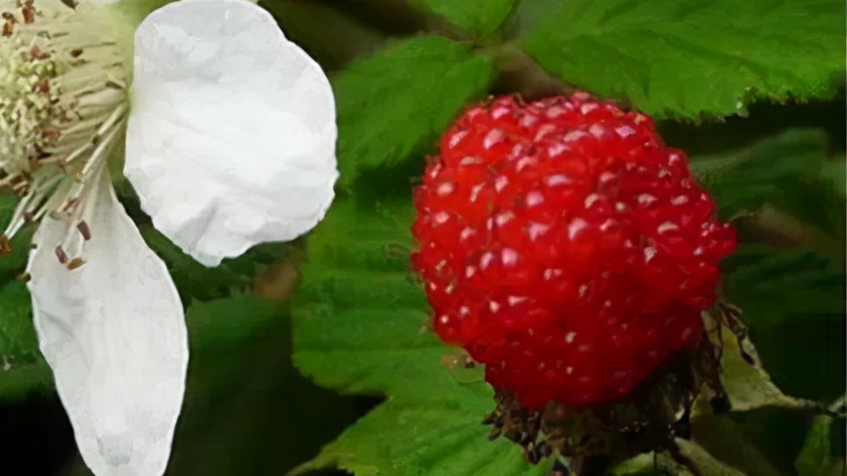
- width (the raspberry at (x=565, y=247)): 18 millimeters
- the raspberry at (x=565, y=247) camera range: 98 millimeters
